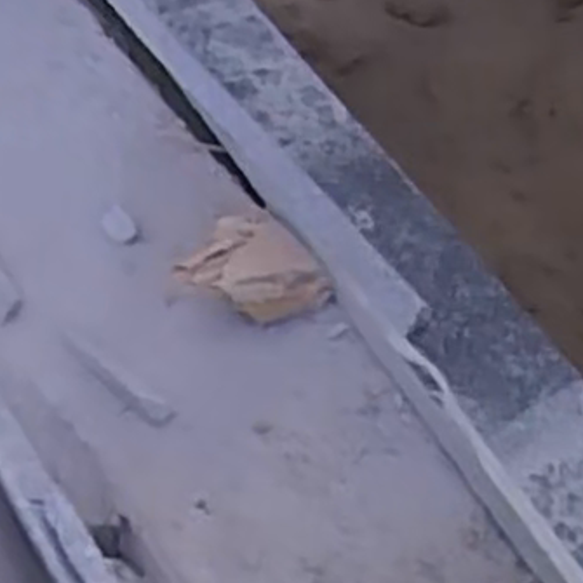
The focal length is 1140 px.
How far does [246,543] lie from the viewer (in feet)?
1.547

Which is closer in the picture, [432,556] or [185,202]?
[432,556]

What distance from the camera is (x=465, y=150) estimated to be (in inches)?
30.03

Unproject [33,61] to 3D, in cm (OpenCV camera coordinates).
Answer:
(-15.1, -13.5, 67.0)

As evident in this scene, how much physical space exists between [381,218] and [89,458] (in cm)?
18.2

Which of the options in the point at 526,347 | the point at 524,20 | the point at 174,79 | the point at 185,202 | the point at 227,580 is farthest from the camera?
the point at 524,20

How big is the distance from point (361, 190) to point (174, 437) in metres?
0.165

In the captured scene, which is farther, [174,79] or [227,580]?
[174,79]

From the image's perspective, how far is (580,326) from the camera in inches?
26.62

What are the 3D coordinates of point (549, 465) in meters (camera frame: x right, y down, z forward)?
(0.106, 0.072, 0.473)

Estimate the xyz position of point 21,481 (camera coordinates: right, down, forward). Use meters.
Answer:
(-0.105, 0.074, 0.466)

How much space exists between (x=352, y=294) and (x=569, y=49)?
1.166 feet

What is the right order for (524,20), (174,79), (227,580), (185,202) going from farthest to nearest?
(524,20) → (174,79) → (185,202) → (227,580)

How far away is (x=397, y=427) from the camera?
0.510 m

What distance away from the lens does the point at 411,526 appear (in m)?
0.480

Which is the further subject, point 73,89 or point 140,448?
point 73,89

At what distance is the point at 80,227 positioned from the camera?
574mm

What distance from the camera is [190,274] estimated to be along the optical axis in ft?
1.697

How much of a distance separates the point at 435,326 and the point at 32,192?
0.729ft

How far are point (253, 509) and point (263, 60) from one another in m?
0.280

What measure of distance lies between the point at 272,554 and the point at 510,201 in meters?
0.350

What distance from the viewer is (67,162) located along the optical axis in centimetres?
61.2

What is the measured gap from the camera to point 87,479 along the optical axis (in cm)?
50.5
